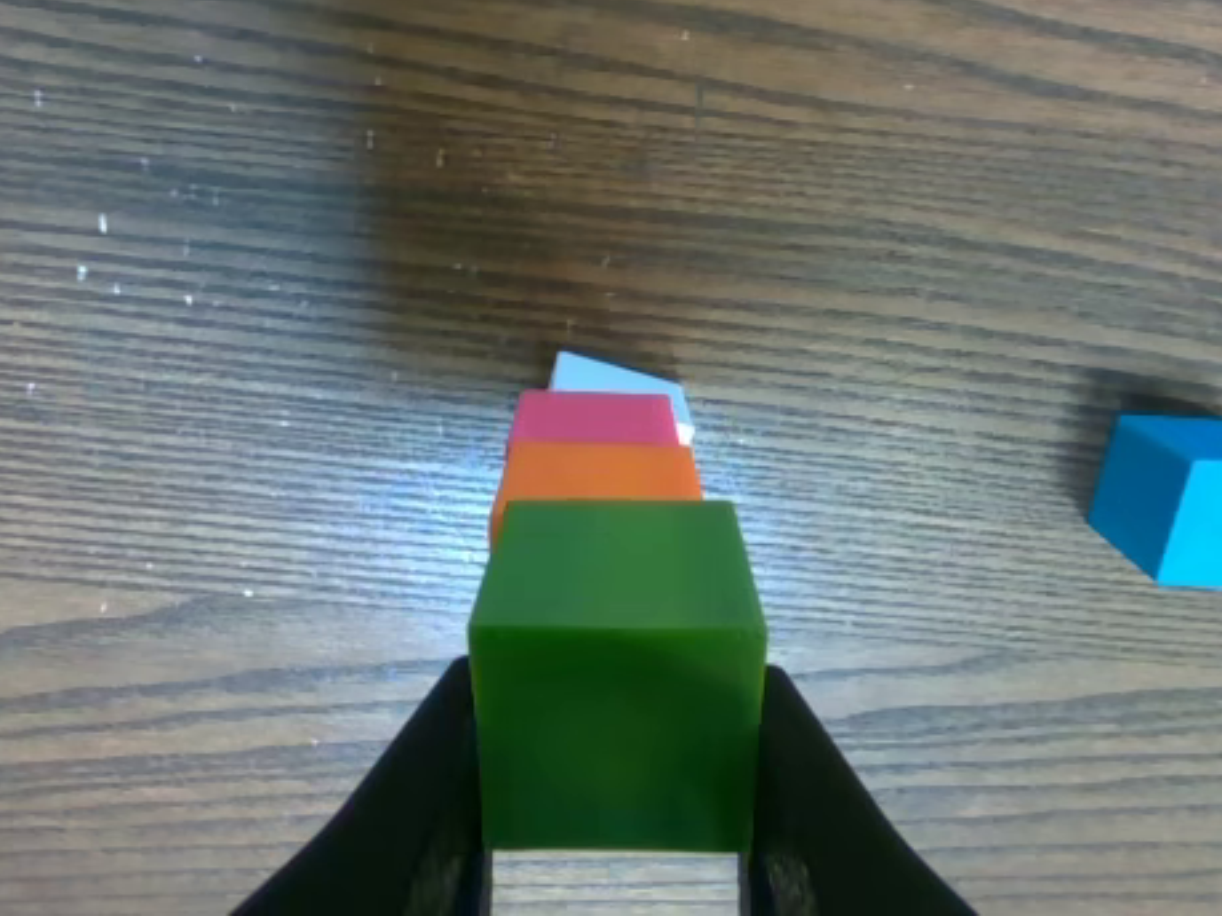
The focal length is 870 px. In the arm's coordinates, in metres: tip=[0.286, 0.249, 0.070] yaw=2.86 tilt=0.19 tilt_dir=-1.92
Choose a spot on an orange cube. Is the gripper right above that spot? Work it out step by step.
Orange cube: pixel (597, 477)
Where the gripper would land: (608, 713)
Gap right in the image ≈ -0.002 m
Gap up in the image ≈ 0.021 m
Image right, in the arm's axes = (cos(yaw), sin(yaw)) = (cos(2.86), sin(2.86)) = (-0.961, 0.278)
Image up, in the arm's axes = (-sin(yaw), cos(yaw)) = (-0.278, -0.961)
Move = gap right × image right + gap up × image up = -0.002 × (-0.961, 0.278) + 0.021 × (-0.278, -0.961) = (-0.004, -0.021) m
Goal = tip + move = (0.286, 0.249) + (-0.004, -0.021) = (0.282, 0.228) m
Distance to move = √((-0.004)² + (-0.021)²) = 0.021 m
Lined up (within 0.02 m)? 0.021 ≥ 0.02, so no
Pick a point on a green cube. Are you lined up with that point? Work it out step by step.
Green cube: pixel (616, 677)
Where the gripper would land: (608, 713)
Gap right in the image ≈ 0.000 m
Gap up in the image ≈ 0.017 m
Image right, in the arm's axes = (cos(yaw), sin(yaw)) = (cos(2.86), sin(2.86)) = (-0.961, 0.278)
Image up, in the arm's axes = (-sin(yaw), cos(yaw)) = (-0.278, -0.961)
Move = gap right × image right + gap up × image up = 0.000 × (-0.961, 0.278) + 0.017 × (-0.278, -0.961) = (-0.005, -0.016) m
Goal = tip + move = (0.286, 0.249) + (-0.005, -0.016) = (0.281, 0.233) m
Distance to move = √((-0.005)² + (-0.016)²) = 0.017 m
Lined up (within 0.02 m)? 0.017 < 0.02, so yes
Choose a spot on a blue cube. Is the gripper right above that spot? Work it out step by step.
Blue cube: pixel (1202, 499)
Where the gripper would land: (608, 713)
Gap right in the image ≈ 0.109 m
Gap up in the image ≈ 0.004 m
Image right, in the arm's axes = (cos(yaw), sin(yaw)) = (cos(2.86), sin(2.86)) = (-0.961, 0.278)
Image up, in the arm's axes = (-sin(yaw), cos(yaw)) = (-0.278, -0.961)
Move = gap right × image right + gap up × image up = 0.109 × (-0.961, 0.278) + 0.004 × (-0.278, -0.961) = (-0.106, 0.026) m
Goal = tip + move = (0.286, 0.249) + (-0.106, 0.026) = (0.180, 0.275) m
Distance to move = √((-0.106)² + 0.026²) = 0.109 m
Lined up (within 0.02 m)? 0.109 ≥ 0.02, so no
